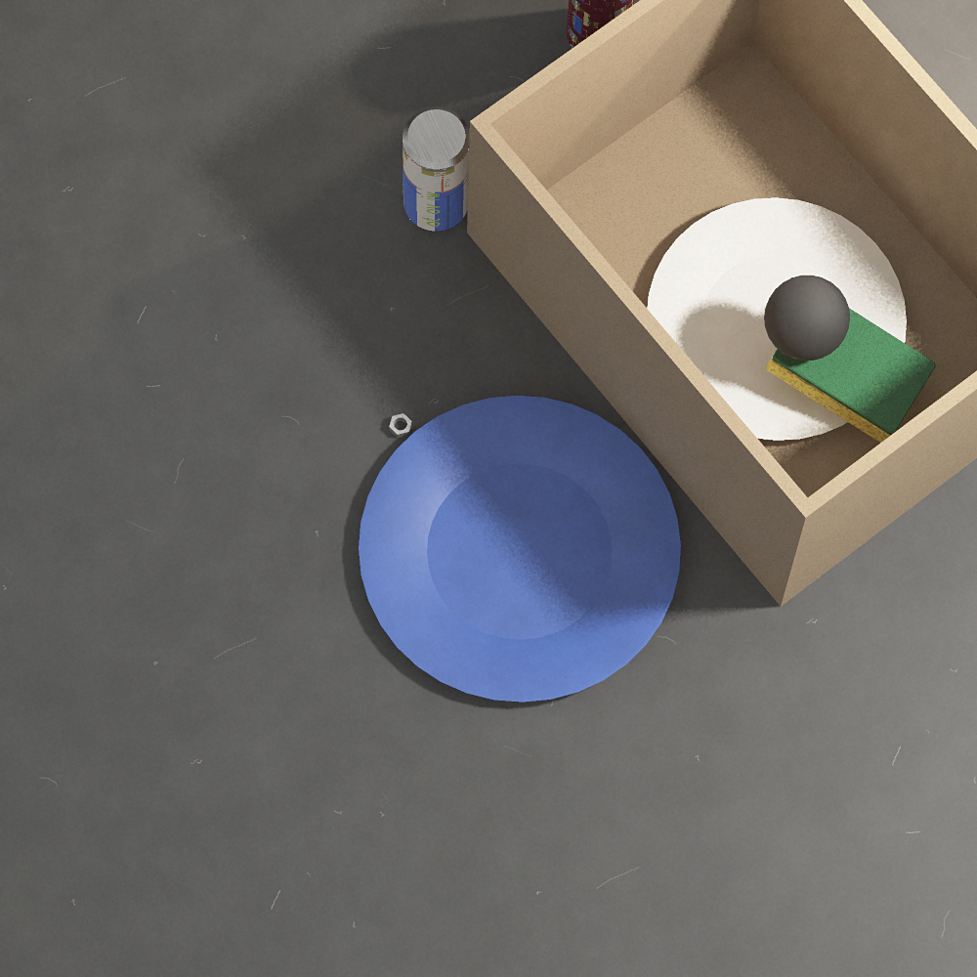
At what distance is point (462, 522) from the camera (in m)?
3.167

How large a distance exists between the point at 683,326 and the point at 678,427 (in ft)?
0.513

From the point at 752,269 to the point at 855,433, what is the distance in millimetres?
159

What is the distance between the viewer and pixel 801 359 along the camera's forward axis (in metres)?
3.121

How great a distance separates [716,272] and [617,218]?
0.304 ft

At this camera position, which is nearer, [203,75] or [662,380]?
[662,380]

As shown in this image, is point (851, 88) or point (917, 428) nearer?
point (917, 428)

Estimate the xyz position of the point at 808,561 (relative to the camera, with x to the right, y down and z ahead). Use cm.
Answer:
(24.5, 5.6, 308.1)

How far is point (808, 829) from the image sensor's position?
3094mm

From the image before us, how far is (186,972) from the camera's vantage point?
10.011 ft

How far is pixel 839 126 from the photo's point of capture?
10.685 feet

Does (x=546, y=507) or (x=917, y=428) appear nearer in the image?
(x=917, y=428)

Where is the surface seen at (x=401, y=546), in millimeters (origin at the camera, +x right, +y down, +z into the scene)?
(-69, 46, 3153)

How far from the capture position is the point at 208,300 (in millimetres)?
3229

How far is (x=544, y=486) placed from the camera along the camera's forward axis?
317.8 cm

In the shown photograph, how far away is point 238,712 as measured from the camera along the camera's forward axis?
3.118 metres

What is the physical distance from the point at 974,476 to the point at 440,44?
56.6 centimetres
